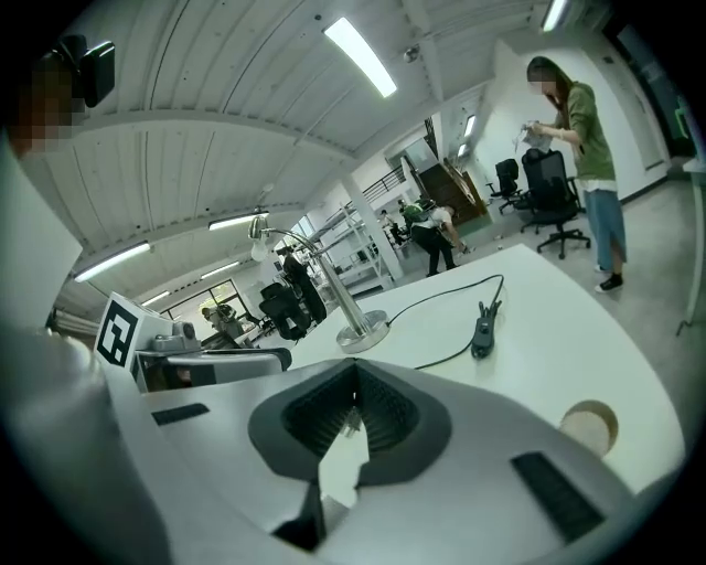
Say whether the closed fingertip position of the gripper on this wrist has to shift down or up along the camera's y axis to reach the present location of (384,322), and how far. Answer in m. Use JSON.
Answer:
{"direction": "down", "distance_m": 0.050}

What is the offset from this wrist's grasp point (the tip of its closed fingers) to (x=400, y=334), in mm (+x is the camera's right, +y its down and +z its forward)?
(105, 70, 239)

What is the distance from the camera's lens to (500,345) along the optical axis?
179mm

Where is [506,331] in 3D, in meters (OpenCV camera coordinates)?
(0.222, 0.079, 0.190)

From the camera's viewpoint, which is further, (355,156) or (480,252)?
(355,156)

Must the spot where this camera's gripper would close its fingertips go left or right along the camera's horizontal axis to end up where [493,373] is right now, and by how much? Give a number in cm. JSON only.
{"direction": "right", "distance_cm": 17.5}

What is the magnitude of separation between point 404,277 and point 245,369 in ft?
11.125

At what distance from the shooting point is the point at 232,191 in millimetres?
2074

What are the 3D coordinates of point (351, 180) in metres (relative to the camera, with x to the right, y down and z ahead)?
(-0.097, -1.981, 3.092)

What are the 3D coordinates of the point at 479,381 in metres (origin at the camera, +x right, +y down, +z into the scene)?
(0.150, 0.126, 0.157)

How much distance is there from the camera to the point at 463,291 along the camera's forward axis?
354mm

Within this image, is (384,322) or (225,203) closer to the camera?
(384,322)

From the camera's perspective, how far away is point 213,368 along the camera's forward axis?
0.304 feet

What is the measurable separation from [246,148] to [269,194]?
1.340 metres

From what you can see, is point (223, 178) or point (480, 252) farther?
point (480, 252)

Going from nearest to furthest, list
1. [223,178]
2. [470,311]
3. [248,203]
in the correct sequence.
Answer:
[470,311] < [223,178] < [248,203]

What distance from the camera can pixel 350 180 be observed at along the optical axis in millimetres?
3097

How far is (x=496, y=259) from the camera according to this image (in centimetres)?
38.5

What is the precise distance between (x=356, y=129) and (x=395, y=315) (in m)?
3.086

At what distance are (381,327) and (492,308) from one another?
0.228 meters

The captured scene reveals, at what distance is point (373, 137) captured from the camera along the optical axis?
253.9 cm

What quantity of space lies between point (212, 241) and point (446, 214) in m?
4.358

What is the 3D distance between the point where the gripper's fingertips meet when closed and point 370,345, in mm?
273

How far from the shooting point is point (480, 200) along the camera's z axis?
10.874 ft

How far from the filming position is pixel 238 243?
380.1cm

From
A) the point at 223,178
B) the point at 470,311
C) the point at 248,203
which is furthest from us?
the point at 248,203

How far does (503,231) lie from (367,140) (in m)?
2.908
